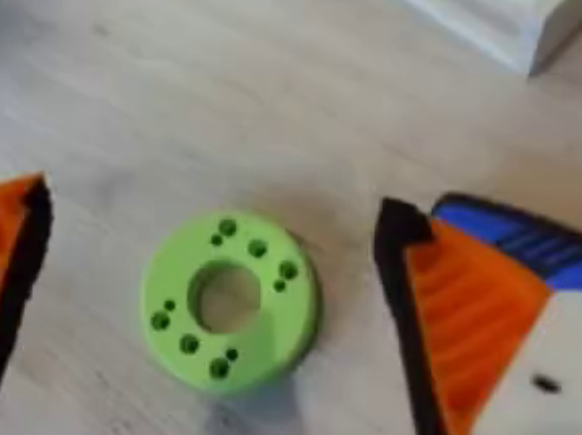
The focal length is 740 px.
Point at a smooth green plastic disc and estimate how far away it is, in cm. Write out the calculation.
Location: (220, 362)
Endpoints: (146, 337), (310, 264)
Size in pixels = √((310 - 146)² + (337 - 264)²) = 180 px
True size ≈ 8.9 cm
Depth = focal length · true size / size in pixels = 740 · 8.9 / 180 = 36.6 cm
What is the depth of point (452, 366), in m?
0.158
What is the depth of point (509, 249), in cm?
32.4
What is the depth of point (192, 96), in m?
0.435
